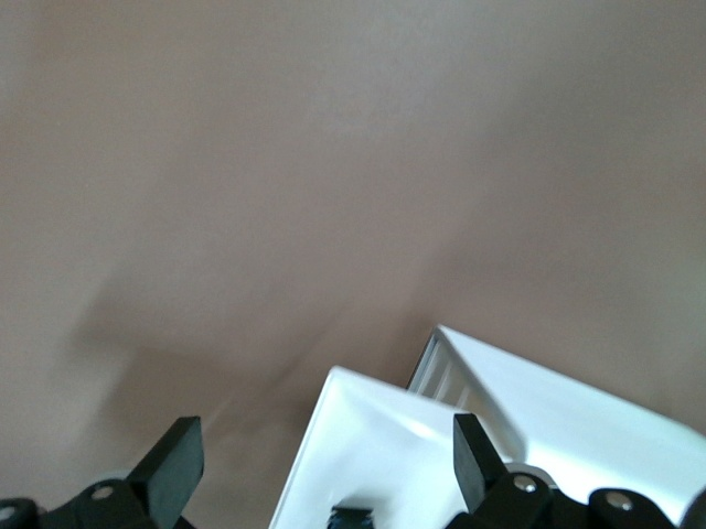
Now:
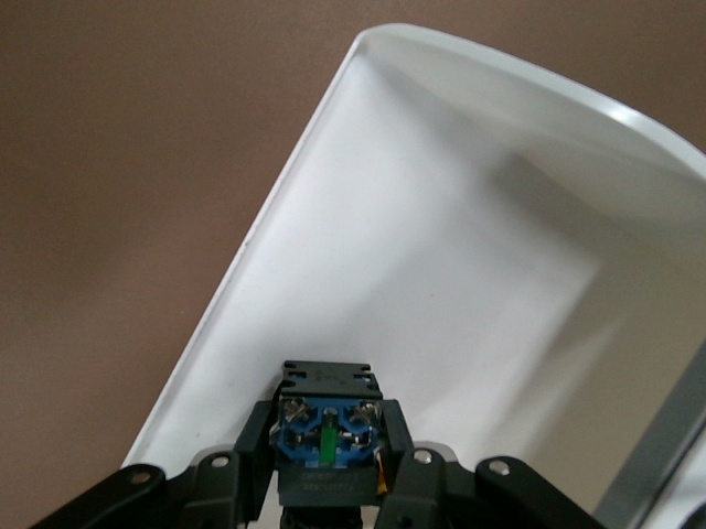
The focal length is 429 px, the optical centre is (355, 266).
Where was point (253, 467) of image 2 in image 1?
on the gripper
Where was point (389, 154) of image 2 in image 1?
[357, 413]
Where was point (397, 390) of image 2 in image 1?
[383, 516]
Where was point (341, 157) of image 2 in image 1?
[333, 419]
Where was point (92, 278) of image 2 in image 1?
[220, 412]
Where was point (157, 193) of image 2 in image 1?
[252, 357]
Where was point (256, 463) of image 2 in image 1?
on the gripper
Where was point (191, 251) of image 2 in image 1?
[277, 389]
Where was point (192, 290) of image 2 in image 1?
[280, 413]
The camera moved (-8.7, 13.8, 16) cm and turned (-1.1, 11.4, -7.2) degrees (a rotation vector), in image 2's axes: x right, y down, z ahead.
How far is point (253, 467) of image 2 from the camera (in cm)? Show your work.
Same point in image 1: it moves with the camera, so can't triangulate
Depth ≈ 12.2 cm
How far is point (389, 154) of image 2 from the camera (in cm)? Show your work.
Same point in image 1: (357, 413)
Lens distortion: small
With the camera's turn undone = (357, 413) rotated by (1.1, -11.4, 7.2) degrees = (253, 401)
Disparity in y = 401 − 154 = 247 px
Pixels from centre = 401 − 266 = 135 px
Depth = (focal length × move down − pixels from centre × move ahead) ÷ disparity = (429 × 13.8 − 135 × 16) ÷ 247 = (5920.2 − 2160) ÷ 247 = 3760.2 ÷ 247 = 15.2 cm
